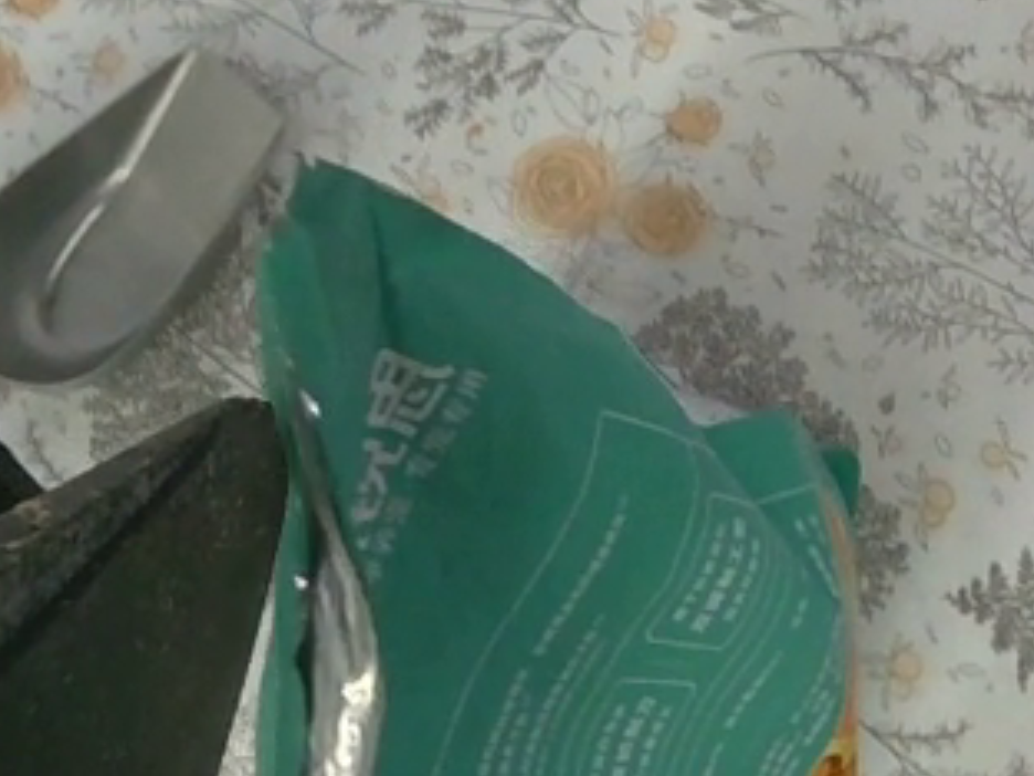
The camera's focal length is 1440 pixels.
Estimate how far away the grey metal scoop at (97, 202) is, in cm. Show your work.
True span: about 7.4 cm
Endpoints: (53, 146), (179, 304)
Span in the image = sqrt((179 - 53)^2 + (304 - 146)^2) = 202 px
Distance from the camera = focal length * true span / span in the image = 1440 * 7.4 / 202 = 52.8 cm
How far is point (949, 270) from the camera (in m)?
0.53
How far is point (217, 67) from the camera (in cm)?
53.5
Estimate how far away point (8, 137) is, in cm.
56.7
